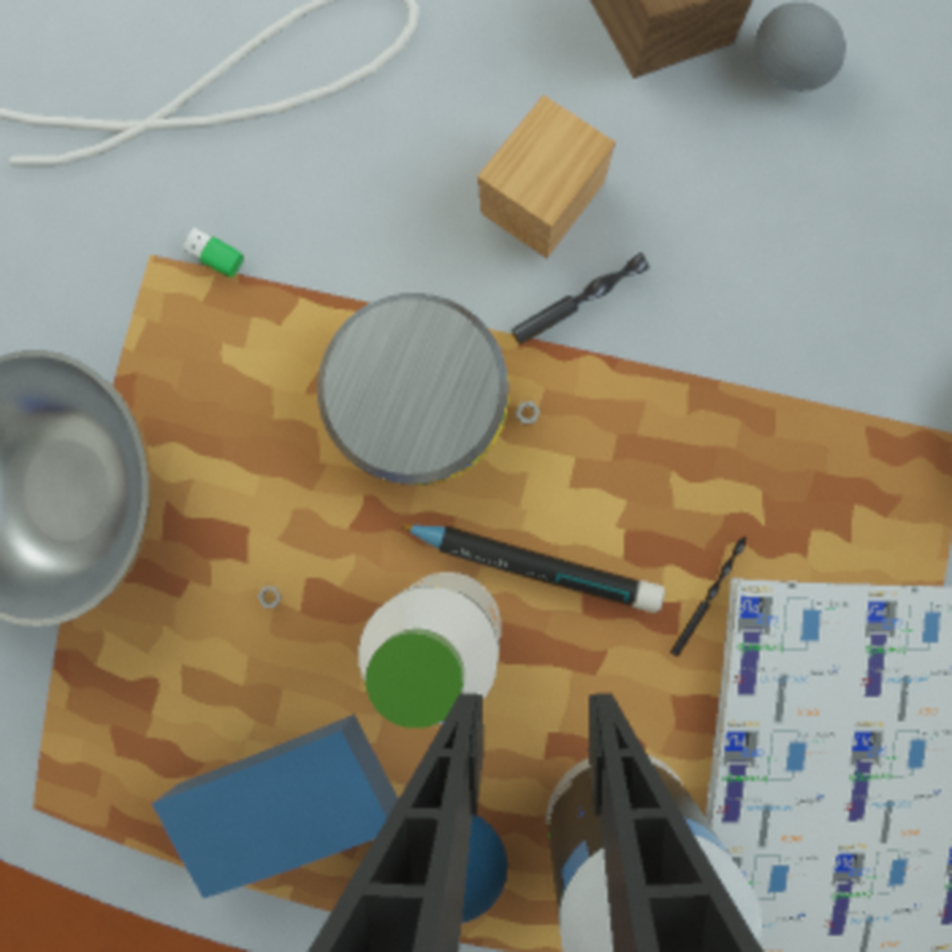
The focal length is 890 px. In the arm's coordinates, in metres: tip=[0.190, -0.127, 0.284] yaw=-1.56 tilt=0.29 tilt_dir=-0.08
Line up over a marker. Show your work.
Marker: pixel (541, 568)
Going straight down, the gripper lands at: (522, 609)
Error right in the picture ≈ 0.008 m
Error up in the picture ≈ 0.020 m
Picture right, in the arm's axes = (cos(yaw), sin(yaw)) = (cos(-1.56), sin(-1.56)) = (0.011, -1.000)
Picture up, in the arm's axes = (-sin(yaw), cos(yaw)) = (1.000, 0.011)
Move = error right × picture right + error up × picture up = 0.008 × (0.011, -1.000) + 0.020 × (1.000, 0.011) = (0.020, -0.008) m
Goal = tip + move = (0.190, -0.127) + (0.020, -0.008) = (0.210, -0.135) m
Length of the move = √(0.020² + (-0.008)²) = 0.022 m
Lined up before the move (within 0.02 m)? 0.022 ≥ 0.02, so no
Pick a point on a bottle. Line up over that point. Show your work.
Bottle: pixel (424, 660)
Going straight down, the gripper lands at: (522, 609)
Error right in the picture ≈ -0.032 m
Error up in the picture ≈ -0.001 m
Picture right, in the arm's axes = (cos(yaw), sin(yaw)) = (cos(-1.56), sin(-1.56)) = (0.011, -1.000)
Picture up, in the arm's axes = (-sin(yaw), cos(yaw)) = (1.000, 0.011)
Move = error right × picture right + error up × picture up = -0.032 × (0.011, -1.000) + (-0.001) × (1.000, 0.011) = (-0.001, 0.032) m
Goal = tip + move = (0.190, -0.127) + (-0.001, 0.032) = (0.189, -0.095) m
Length of the move = √((-0.001)² + 0.032²) = 0.032 m
Lined up before the move (within 0.02 m)? 0.032 ≥ 0.02, so no
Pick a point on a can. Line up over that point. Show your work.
Can: pixel (413, 389)
Going straight down, the gripper lands at: (522, 609)
Error right in the picture ≈ -0.048 m
Error up in the picture ≈ 0.098 m
Picture right, in the arm's axes = (cos(yaw), sin(yaw)) = (cos(-1.56), sin(-1.56)) = (0.011, -1.000)
Picture up, in the arm's axes = (-sin(yaw), cos(yaw)) = (1.000, 0.011)
Move = error right × picture right + error up × picture up = -0.048 × (0.011, -1.000) + 0.098 × (1.000, 0.011) = (0.097, 0.049) m
Goal = tip + move = (0.190, -0.127) + (0.097, 0.049) = (0.287, -0.078) m
Length of the move = √(0.097² + 0.049²) = 0.109 m
Lined up before the move (within 0.02 m)? 0.109 ≥ 0.02, so no
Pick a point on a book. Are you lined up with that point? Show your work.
Book: pixel (871, 779)
Going straight down, the gripper lands at: (522, 609)
Error right in the picture ≈ 0.168 m
Error up in the picture ≈ -0.091 m
Picture right, in the arm's axes = (cos(yaw), sin(yaw)) = (cos(-1.56), sin(-1.56)) = (0.011, -1.000)
Picture up, in the arm's axes = (-sin(yaw), cos(yaw)) = (1.000, 0.011)
Move = error right × picture right + error up × picture up = 0.168 × (0.011, -1.000) + (-0.091) × (1.000, 0.011) = (-0.089, -0.169) m
Goal = tip + move = (0.190, -0.127) + (-0.089, -0.169) = (0.101, -0.296) m
Length of the move = √((-0.089)² + (-0.169)²) = 0.191 m
Lined up (within 0.02 m)? 0.191 ≥ 0.02, so no
